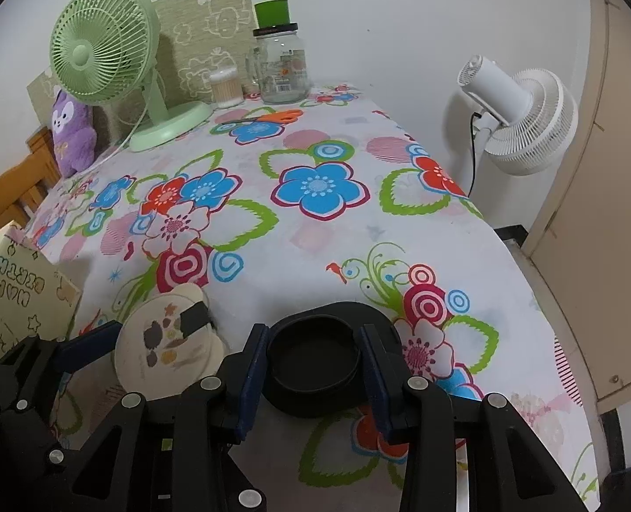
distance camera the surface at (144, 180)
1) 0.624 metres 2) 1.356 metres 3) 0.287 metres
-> 3
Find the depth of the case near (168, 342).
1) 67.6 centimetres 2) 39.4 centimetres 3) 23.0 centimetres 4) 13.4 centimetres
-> 4
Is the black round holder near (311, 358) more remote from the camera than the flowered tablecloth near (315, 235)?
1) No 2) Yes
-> 1
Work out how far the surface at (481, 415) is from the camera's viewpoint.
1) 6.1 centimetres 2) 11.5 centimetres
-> 1
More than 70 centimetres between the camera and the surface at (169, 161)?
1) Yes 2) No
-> 2
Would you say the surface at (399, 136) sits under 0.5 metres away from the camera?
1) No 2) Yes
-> 2
